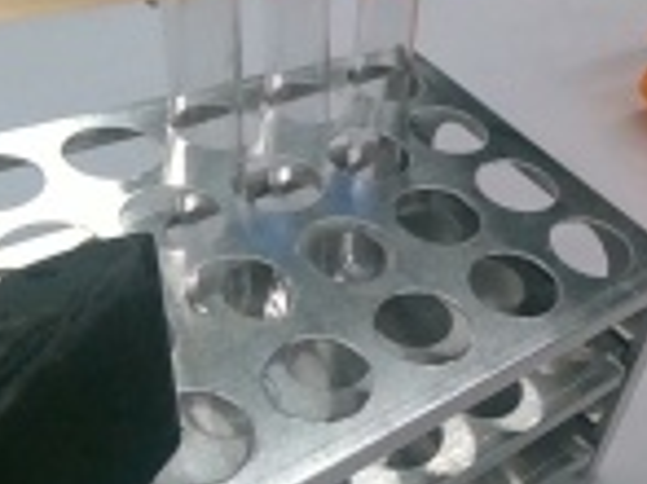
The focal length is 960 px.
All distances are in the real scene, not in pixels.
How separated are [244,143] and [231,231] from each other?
0.094 ft

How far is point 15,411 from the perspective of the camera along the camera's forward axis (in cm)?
7.2

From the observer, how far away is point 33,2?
426 millimetres

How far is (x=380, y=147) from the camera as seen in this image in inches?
8.49

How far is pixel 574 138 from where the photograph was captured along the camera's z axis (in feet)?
1.197

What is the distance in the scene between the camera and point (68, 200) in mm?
192

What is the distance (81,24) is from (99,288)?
0.315 m

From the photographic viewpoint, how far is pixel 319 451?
0.508 feet

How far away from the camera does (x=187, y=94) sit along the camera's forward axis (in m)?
0.212

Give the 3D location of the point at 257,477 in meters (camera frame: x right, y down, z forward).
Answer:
(-0.009, 0.036, 0.150)

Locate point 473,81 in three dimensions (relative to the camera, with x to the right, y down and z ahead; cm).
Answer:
(6.2, -6.6, 38.8)

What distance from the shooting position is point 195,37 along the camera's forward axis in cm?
20.4

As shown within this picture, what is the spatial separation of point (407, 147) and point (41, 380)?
5.92 inches

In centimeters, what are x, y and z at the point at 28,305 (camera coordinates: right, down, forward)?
(-2.2, 0.5, 8.0)

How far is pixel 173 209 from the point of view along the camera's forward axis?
19.3 cm

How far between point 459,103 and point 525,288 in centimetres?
6.1

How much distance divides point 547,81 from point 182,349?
27.1cm

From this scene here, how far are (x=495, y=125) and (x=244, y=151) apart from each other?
2.40 inches
